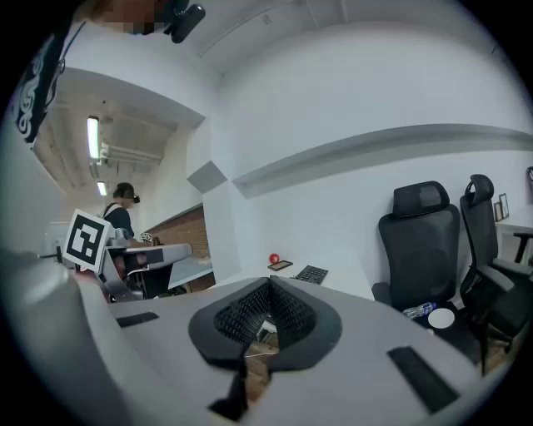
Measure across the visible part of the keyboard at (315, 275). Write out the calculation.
Real size: about 13.0 cm
Opposite edges: (300, 271), (324, 278)
Apparent size = sqrt((324 - 300)^2 + (278 - 271)^2) = 25 px
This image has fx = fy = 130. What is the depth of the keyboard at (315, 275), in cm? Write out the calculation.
Distance = focal length * real size / apparent size = 130 * 13.0 / 25 = 67.6 cm
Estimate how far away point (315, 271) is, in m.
0.65
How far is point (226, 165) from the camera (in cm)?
103.4
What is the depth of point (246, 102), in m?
0.98
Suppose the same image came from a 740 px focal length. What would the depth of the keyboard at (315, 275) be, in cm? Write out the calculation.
Distance = focal length * real size / apparent size = 740 * 13.0 / 25 = 384.8 cm
